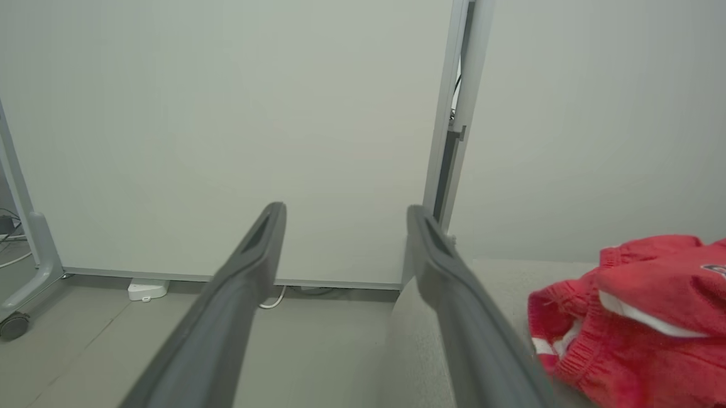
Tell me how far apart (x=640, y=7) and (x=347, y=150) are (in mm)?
638

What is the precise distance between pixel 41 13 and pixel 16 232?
0.902m

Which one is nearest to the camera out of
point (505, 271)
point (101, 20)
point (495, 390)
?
point (495, 390)

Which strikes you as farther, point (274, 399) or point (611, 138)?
point (611, 138)

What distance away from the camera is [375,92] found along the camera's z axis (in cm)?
63.1

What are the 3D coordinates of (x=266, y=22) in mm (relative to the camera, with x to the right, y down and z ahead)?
(-185, -349, 571)

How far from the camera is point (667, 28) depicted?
589 mm

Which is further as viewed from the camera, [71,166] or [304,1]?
[71,166]

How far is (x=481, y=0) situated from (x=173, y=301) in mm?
1010

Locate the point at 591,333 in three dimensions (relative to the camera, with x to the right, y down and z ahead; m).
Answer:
(0.179, 0.102, 0.245)

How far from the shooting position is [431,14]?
22.66 inches

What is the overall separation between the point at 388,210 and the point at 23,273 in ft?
3.682

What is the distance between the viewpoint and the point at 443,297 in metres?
0.077

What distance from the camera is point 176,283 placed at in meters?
0.877

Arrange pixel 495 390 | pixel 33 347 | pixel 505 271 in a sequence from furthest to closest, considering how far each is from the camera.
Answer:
pixel 33 347
pixel 505 271
pixel 495 390

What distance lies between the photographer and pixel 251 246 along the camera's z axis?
0.283 feet

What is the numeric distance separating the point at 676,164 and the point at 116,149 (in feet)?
4.234

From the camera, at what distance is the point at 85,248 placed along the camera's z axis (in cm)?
75.7

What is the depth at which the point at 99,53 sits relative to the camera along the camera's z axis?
0.576m

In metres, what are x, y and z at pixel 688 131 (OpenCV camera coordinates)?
(0.731, -0.163, 0.678)

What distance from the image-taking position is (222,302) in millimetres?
68

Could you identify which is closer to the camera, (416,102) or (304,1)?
(304,1)

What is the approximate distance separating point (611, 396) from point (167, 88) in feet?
2.612
